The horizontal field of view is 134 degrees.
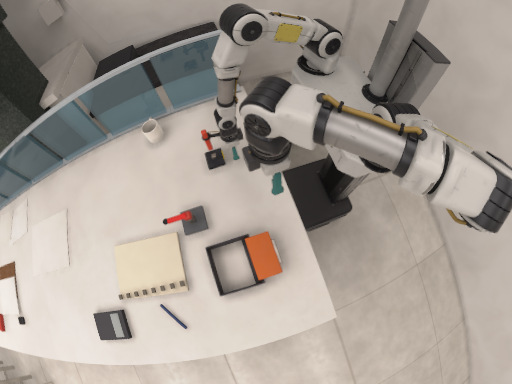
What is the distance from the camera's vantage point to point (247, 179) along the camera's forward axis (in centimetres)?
83.3

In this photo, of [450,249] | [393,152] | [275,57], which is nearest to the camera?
[393,152]

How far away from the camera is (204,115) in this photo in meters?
0.957

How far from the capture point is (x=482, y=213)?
15.4 centimetres

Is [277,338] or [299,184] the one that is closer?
[277,338]

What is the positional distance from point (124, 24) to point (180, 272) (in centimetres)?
169.3

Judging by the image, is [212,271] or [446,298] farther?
[446,298]

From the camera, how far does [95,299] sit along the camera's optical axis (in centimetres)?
67.6

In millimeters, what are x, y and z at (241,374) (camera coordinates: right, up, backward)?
(-101, -1274, -1155)

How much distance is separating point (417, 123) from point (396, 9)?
1661 mm

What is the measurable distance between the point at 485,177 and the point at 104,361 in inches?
48.70

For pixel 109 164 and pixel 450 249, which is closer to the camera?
pixel 109 164

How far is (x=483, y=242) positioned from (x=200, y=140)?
6.542ft

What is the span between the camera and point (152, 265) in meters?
0.715

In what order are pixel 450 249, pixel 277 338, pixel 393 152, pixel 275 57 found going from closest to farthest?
pixel 393 152 < pixel 277 338 < pixel 450 249 < pixel 275 57

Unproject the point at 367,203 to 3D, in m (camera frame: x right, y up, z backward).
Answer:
(0.866, -0.089, -1.550)

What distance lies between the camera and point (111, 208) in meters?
0.817

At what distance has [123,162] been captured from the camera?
895mm

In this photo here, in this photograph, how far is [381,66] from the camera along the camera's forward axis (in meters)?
0.456

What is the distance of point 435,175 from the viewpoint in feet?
0.520

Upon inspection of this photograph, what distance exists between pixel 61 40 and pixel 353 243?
267.9 centimetres

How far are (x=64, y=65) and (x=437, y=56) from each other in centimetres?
170.3

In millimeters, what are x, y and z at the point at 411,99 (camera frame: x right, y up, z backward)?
(438, 260, -469)
